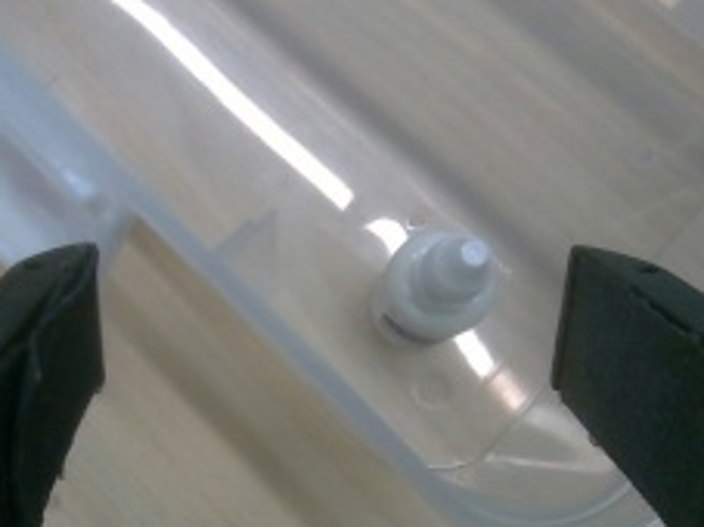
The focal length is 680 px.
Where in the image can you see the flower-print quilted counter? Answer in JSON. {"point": null}
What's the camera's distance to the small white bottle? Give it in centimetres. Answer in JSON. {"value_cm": 18.1}
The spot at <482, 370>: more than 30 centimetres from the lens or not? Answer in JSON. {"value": false}
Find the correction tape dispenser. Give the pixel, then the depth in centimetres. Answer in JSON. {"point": null, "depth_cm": null}
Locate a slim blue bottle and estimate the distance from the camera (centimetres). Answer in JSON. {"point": null, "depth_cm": null}
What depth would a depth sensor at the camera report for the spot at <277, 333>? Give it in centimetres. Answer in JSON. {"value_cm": 23.9}
